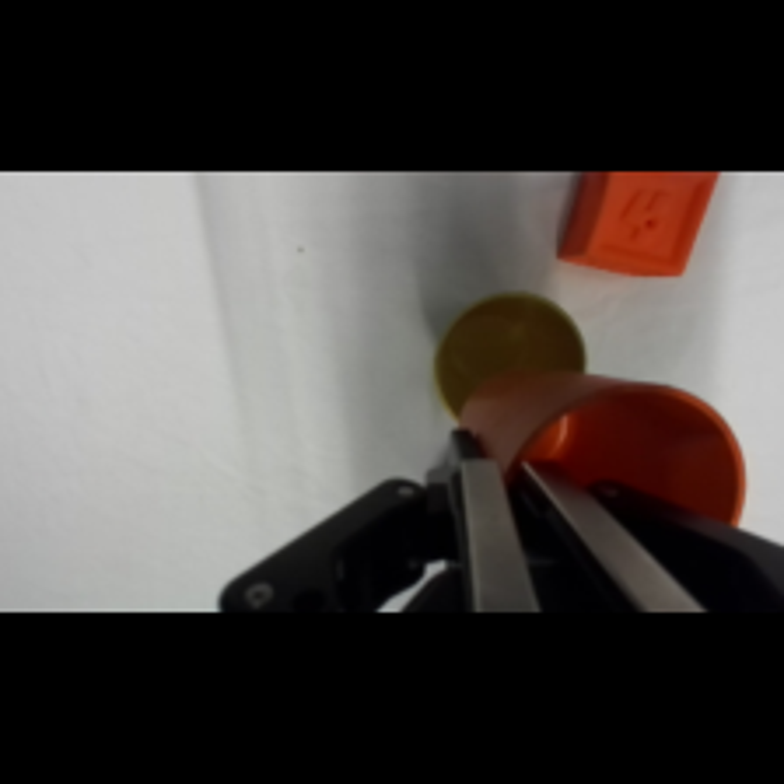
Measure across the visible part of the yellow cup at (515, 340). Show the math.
Actual span ≈ 7.4 cm
Edge pixels: (434, 370), (572, 320)
Span in the image = sqrt((572 - 434)^2 + (370 - 320)^2) = 147 px
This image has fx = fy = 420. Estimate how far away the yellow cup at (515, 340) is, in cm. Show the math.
Depth = focal length * actual span / span in the image = 420 * 7.4 / 147 = 21.1 cm
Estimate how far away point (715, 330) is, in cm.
28.3
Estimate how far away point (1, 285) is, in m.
0.32
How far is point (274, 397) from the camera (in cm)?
32.0
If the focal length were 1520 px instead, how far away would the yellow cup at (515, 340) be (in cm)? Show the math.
Depth = focal length * actual span / span in the image = 1520 * 7.4 / 147 = 76.5 cm
